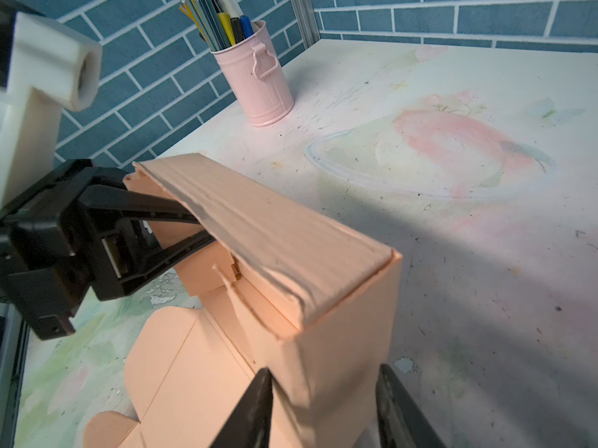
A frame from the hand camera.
A string stretched from pixel [583, 366] to pixel [53, 128] would measure 13.0 inches.
In this photo, of pixel [328, 229] and pixel [501, 366], the one closer to the camera is pixel [328, 229].
The depth of pixel [583, 366] is 5.3 inches.
The depth at pixel [569, 208] is 7.5 inches.
Going straight from pixel [328, 229] to pixel [76, 37] covers 5.6 inches.
The depth at pixel [263, 238] is 3.4 inches.
